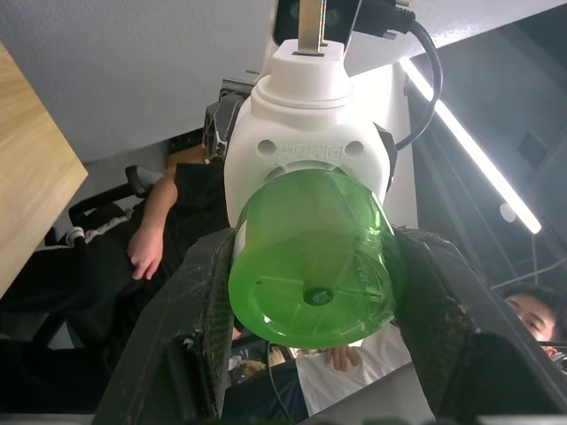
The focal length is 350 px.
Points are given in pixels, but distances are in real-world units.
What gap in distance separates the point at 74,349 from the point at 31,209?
60.2 cm

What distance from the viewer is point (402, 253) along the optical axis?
77mm

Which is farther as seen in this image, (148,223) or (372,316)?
(148,223)

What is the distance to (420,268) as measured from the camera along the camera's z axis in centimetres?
7.3

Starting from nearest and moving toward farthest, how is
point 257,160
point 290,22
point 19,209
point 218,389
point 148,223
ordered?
point 218,389
point 257,160
point 290,22
point 19,209
point 148,223

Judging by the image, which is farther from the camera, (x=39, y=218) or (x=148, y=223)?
(x=148, y=223)

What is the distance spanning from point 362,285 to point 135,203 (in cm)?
90.2

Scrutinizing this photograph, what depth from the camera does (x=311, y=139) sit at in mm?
97

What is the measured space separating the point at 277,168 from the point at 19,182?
41.5 cm

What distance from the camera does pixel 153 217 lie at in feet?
2.74

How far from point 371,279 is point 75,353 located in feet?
3.23

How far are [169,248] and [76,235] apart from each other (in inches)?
8.04

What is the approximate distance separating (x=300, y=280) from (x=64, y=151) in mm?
530

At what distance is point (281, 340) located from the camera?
0.09m

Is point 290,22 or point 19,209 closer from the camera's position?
point 290,22

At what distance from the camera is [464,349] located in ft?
0.20

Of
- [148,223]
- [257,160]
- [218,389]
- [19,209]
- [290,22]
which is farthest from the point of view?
[148,223]

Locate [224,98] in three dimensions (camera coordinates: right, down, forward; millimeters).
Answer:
(-28, -53, 164)

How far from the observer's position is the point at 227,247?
0.257ft

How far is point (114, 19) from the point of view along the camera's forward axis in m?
0.62

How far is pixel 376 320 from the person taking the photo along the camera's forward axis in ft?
0.27

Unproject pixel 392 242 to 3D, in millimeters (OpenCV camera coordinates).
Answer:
(23, 7, 76)

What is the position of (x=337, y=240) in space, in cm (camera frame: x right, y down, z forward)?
(1.2, 0.6, 7.8)
